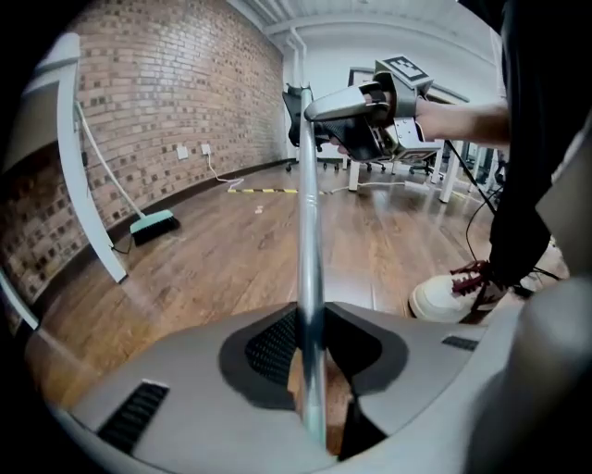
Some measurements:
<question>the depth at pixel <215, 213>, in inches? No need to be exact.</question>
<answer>26 in.</answer>
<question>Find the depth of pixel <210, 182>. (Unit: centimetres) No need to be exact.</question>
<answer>115 cm.</answer>
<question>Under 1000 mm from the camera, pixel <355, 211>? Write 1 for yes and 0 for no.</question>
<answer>1</answer>
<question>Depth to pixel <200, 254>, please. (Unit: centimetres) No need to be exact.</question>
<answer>38 cm.</answer>
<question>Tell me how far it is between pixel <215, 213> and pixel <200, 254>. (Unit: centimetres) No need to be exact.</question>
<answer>35 cm.</answer>
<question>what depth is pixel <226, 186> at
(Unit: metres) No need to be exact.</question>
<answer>1.18 m.</answer>
